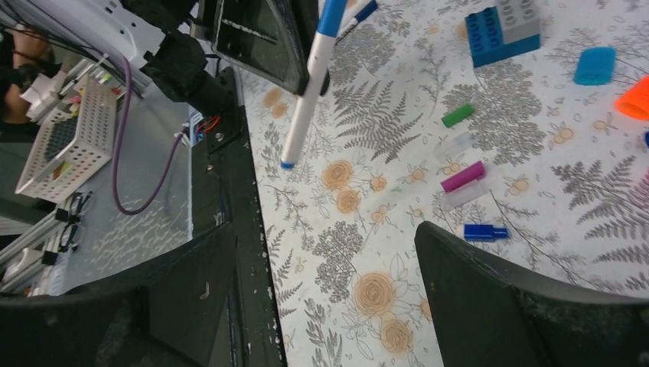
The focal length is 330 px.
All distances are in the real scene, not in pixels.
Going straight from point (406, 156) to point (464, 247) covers 0.26m.
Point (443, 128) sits 0.35m from the camera.
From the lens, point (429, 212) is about 0.32m away.
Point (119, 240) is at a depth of 0.58m.
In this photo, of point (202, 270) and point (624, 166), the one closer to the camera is point (202, 270).
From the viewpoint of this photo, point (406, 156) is 0.36m away.
